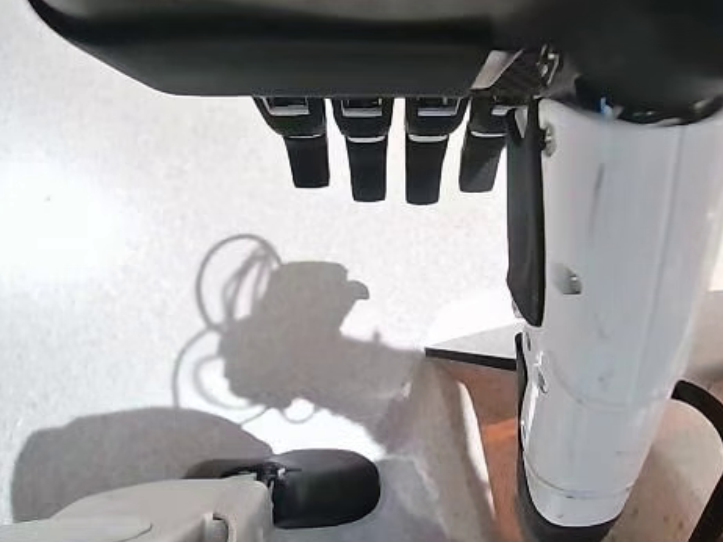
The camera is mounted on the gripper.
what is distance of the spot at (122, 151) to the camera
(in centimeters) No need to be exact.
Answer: The depth is 58 centimeters.
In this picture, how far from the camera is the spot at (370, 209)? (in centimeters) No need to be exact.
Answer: The depth is 60 centimeters.
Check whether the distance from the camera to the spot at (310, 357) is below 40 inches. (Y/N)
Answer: Y
